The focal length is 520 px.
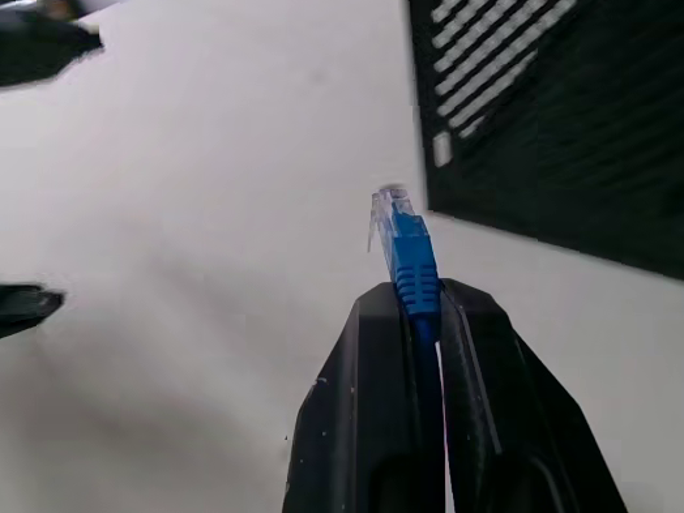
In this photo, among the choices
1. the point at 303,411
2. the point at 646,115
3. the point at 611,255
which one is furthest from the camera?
the point at 611,255

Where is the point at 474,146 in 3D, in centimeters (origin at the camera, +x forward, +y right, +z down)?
(24.0, 6.3, -5.2)

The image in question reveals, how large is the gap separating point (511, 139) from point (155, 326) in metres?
0.189

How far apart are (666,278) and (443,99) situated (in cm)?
12.4

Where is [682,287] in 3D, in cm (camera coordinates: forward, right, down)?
(20.7, 14.2, 1.3)

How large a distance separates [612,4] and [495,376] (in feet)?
0.517

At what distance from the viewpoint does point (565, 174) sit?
22.2 centimetres

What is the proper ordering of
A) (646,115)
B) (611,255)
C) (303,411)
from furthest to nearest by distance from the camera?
(611,255), (646,115), (303,411)

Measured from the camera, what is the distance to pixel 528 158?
228 mm

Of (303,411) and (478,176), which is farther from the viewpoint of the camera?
(478,176)

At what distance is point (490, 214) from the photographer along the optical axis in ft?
0.839

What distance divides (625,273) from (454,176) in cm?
9.2

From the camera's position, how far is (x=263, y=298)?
25.3cm

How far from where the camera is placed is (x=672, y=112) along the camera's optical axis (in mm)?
178

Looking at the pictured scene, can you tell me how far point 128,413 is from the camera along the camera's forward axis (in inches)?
8.79

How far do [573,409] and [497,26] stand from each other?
0.172 meters

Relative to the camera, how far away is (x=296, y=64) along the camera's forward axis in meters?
0.423

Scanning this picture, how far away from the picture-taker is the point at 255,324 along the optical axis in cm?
24.3

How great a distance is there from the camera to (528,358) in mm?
70

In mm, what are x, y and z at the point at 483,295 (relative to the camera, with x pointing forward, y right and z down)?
(82, 23, 6)

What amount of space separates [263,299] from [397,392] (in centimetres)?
19.3

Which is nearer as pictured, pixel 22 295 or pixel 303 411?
pixel 303 411
